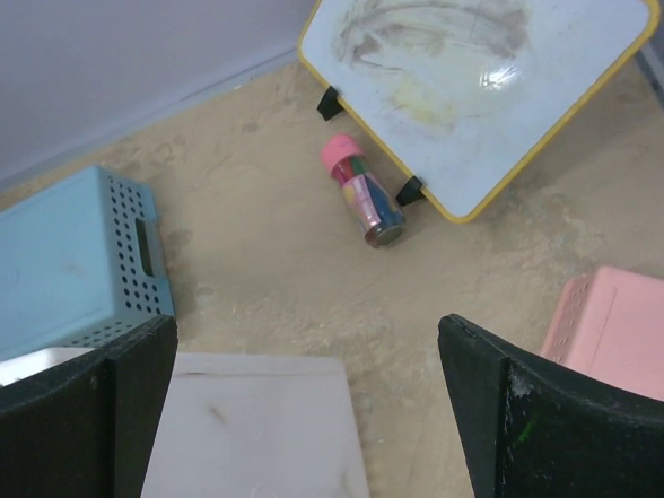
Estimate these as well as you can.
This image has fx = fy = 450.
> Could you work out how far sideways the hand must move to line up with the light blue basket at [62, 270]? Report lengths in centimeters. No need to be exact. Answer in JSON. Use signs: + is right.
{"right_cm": -27}
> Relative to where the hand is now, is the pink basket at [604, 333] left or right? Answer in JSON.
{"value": "right"}
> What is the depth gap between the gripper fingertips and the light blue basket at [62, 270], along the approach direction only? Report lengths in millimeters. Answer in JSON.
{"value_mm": 227}
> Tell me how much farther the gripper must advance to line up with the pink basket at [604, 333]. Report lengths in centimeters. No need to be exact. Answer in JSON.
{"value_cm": 8}
